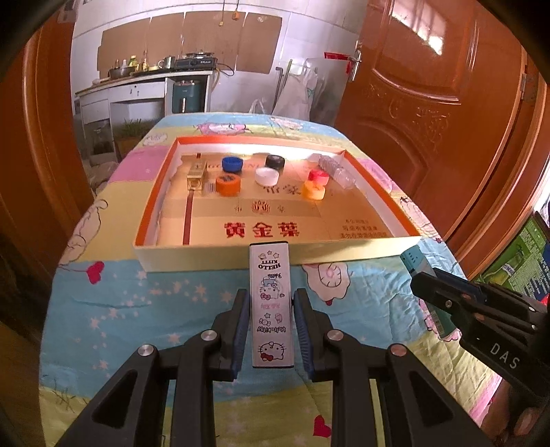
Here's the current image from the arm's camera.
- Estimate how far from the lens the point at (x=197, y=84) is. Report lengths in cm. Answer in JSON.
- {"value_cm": 122.4}
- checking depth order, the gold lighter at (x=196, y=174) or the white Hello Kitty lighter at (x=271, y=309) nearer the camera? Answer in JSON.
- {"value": "white Hello Kitty lighter"}
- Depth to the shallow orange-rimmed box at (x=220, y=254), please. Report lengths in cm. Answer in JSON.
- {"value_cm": 15.8}
